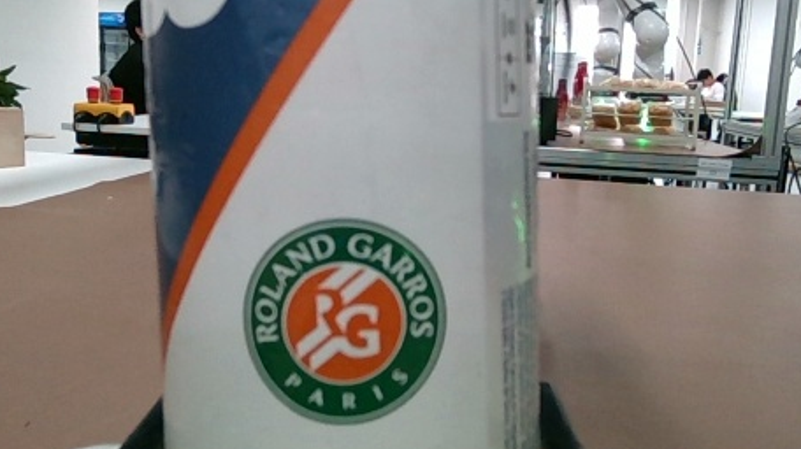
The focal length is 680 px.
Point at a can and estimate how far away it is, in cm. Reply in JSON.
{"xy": [339, 167], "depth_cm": 9.3}
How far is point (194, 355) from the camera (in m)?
0.103
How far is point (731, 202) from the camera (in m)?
1.018
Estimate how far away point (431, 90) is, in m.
0.094
